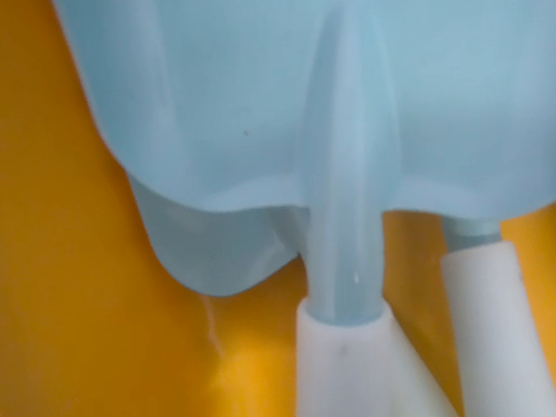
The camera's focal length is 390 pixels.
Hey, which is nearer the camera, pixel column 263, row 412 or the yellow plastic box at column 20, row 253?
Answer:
yellow plastic box at column 20, row 253
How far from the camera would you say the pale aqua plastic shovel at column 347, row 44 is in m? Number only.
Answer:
0.058
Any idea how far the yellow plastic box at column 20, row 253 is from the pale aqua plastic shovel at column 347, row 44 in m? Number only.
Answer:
0.065
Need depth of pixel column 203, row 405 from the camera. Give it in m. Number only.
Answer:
0.111
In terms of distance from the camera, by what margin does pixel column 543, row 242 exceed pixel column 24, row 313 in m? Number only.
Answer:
0.029
